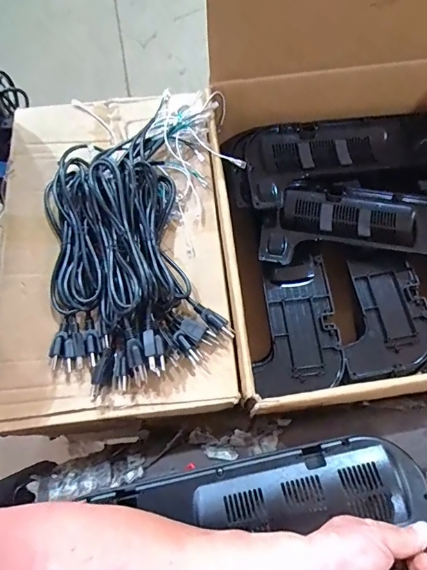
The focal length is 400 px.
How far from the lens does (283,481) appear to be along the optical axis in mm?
474

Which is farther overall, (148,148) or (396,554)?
(148,148)

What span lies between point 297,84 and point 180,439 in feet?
2.070

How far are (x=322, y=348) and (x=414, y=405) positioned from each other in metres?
0.162

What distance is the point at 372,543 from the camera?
0.373 meters

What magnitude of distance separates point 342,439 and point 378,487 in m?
0.063

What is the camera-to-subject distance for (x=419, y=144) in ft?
2.484

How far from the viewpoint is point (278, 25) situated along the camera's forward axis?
603mm

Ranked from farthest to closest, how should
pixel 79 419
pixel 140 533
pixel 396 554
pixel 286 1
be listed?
pixel 286 1
pixel 79 419
pixel 396 554
pixel 140 533

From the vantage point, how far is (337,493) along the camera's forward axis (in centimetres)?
46.9

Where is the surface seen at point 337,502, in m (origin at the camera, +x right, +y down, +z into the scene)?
(0.146, 0.257, 0.468)

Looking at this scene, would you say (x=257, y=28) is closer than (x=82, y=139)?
Yes

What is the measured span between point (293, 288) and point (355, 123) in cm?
35.0

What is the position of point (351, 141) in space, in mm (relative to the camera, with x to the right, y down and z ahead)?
(255, -267, 734)

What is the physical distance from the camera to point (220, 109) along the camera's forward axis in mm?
696

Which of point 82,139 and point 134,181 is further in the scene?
point 82,139

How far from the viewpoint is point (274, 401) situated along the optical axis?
19.16 inches

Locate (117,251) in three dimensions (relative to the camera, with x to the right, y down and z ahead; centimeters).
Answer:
(-13.5, -4.7, 55.8)

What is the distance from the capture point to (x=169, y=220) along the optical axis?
2.011 ft

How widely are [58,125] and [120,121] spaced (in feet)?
0.347

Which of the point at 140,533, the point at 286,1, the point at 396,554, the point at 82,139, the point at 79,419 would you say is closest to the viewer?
the point at 140,533

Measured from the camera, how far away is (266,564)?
35.3 centimetres

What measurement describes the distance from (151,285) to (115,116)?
0.343 metres
